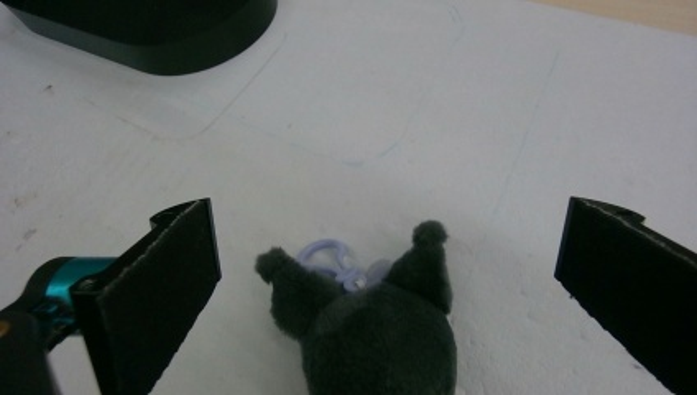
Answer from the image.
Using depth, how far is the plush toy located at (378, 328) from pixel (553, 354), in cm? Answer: 9.3
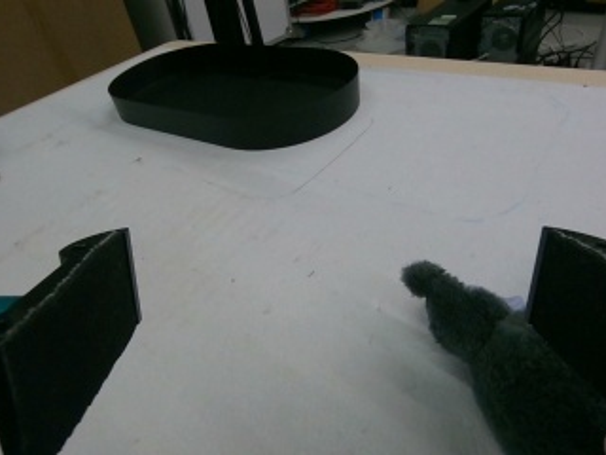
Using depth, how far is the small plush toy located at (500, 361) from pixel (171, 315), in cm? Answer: 15.8
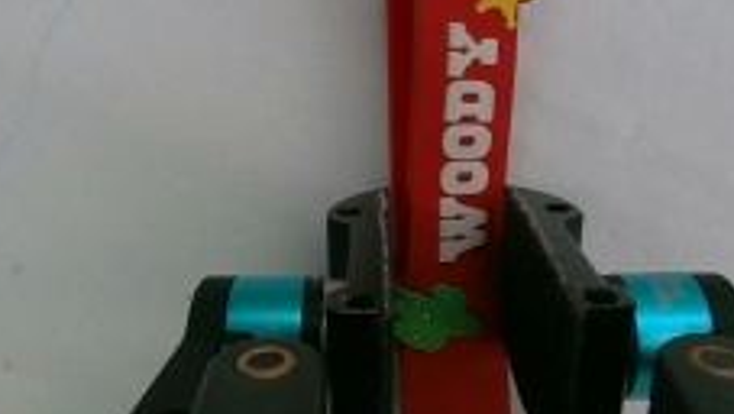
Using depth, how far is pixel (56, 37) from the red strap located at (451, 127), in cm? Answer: 6.9
